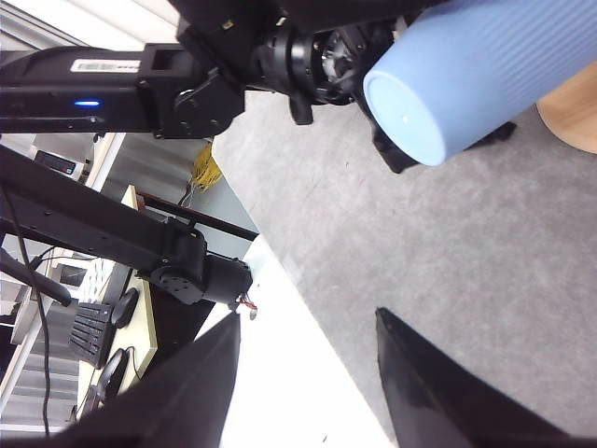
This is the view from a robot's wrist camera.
Estimate the real-world distance between pixel (363, 129) and pixel (60, 231). A rough figure will do. 0.35 m
Estimate the real-world distance between pixel (187, 338) and pixel (540, 412). A rough figure will do. 0.70 m
Estimate the real-world distance between pixel (29, 218) and pixel (53, 192). A rough figure will do. 0.04 m
How much distance separates the camera from pixel (60, 231)? A rough figure will do. 0.44 m
How far does the camera sit from pixel (187, 338)? A rough figure will do. 0.84 m
From the camera, how far is pixel (363, 129)? A rough figure will do. 0.50 m
